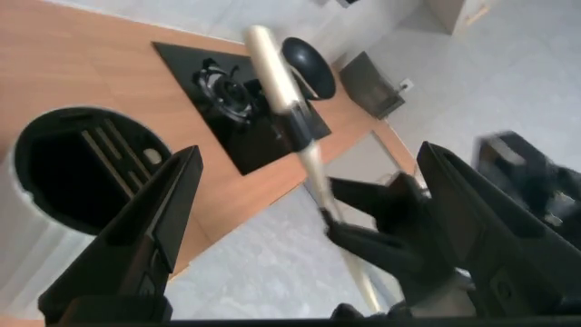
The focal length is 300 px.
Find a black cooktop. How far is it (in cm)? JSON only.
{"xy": [252, 144], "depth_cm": 83.5}
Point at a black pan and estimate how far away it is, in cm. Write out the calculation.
Position in the image: (311, 69)
Edges: (294, 37), (325, 99)
Span in the image = sqrt((325 - 294)**2 + (99 - 37)**2) = 69 px
True span ~ 26.0 cm
Distance from the camera = focal length * true span / span in the image = 300 * 26.0 / 69 = 113.0 cm
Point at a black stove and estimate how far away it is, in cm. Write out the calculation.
Position in the image: (214, 75)
Edges: (199, 49), (274, 160)
Span in the image = sqrt((274 - 199)**2 + (160 - 49)**2) = 134 px
True span ~ 40.1 cm
Distance from the camera = focal length * true span / span in the image = 300 * 40.1 / 134 = 89.8 cm
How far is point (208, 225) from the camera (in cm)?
56.4
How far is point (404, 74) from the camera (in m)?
2.04
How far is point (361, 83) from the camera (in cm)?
185.3
